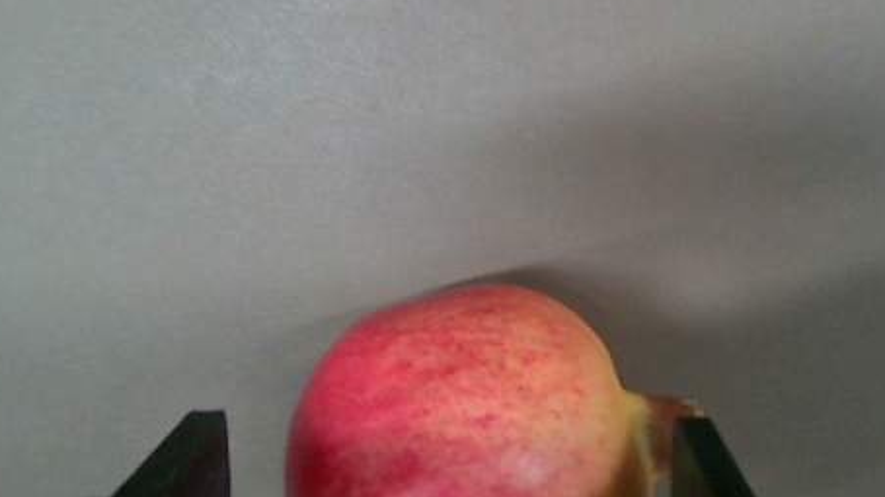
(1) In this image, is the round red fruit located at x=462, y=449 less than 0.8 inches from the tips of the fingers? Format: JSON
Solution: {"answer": false}
